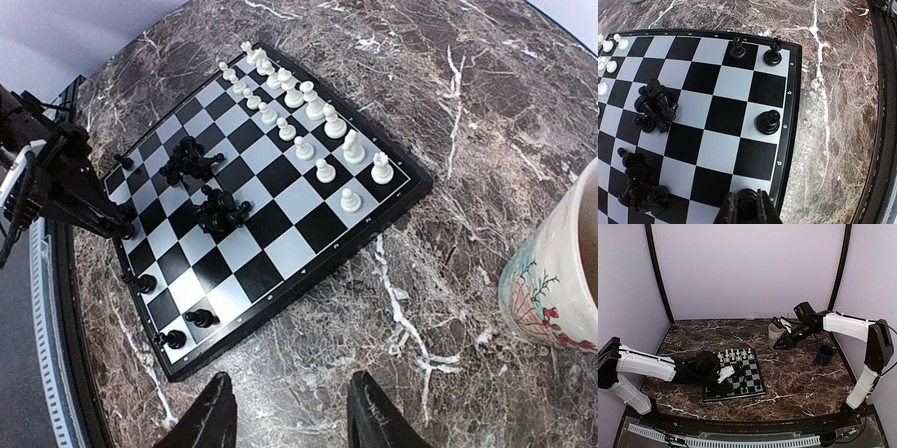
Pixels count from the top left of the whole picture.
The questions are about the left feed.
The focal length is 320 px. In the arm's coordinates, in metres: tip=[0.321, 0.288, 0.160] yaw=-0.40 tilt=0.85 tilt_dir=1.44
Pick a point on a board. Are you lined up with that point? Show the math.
Board: at (309, 270)
Where the gripper would land if lowered straight down: (350, 360)
Offset right in the image ≈ -0.027 m
Offset up in the image ≈ 0.069 m
Image right, in the arm's axes = (cos(yaw), sin(yaw)) = (cos(-0.40), sin(-0.40)) = (0.921, -0.389)
Image up, in the arm's axes = (-sin(yaw), cos(yaw)) = (0.389, 0.921)
Move = offset right × image right + offset up × image up = -0.027 × (0.921, -0.389) + 0.069 × (0.389, 0.921) = (0.002, 0.074) m
Goal = tip + move = (0.321, 0.288) + (0.002, 0.074) = (0.323, 0.362) m
Length of the move = √(0.002² + 0.074²) = 0.074 m
Lined up (within 0.02 m)? 0.074 ≥ 0.02, so no
